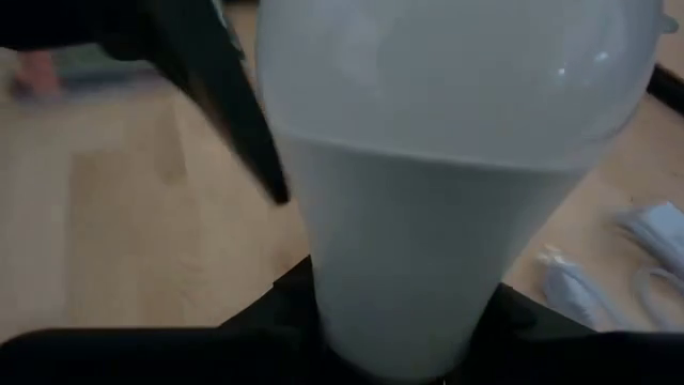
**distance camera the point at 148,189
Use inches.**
Roughly 10.7 in

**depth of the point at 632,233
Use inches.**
Roughly 11.1 in

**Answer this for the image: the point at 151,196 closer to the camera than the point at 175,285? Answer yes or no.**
No

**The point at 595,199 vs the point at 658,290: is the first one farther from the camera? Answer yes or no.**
Yes

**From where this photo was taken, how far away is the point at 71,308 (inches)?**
Roughly 8.4 in

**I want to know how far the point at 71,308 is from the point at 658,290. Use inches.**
Roughly 15.8 in

